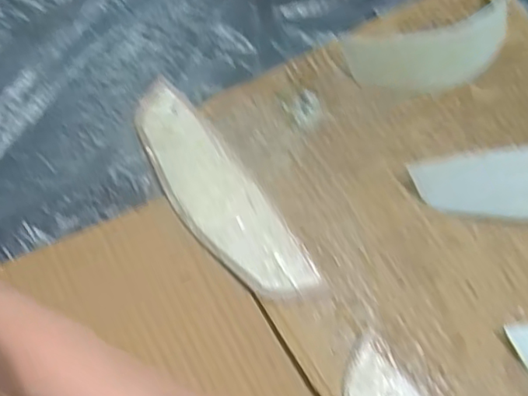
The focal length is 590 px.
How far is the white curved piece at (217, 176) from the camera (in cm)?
37.6
